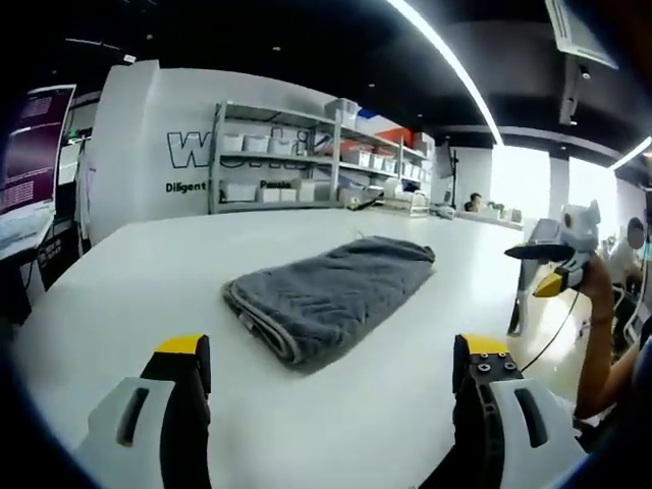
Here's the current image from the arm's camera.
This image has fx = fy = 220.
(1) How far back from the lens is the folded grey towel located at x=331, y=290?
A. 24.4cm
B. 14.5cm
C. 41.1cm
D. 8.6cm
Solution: A
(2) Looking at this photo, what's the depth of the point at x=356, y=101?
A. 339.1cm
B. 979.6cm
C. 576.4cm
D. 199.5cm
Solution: A
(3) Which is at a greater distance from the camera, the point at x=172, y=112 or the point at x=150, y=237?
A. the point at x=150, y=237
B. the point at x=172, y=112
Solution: B
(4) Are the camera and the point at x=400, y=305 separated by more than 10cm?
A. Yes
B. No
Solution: A
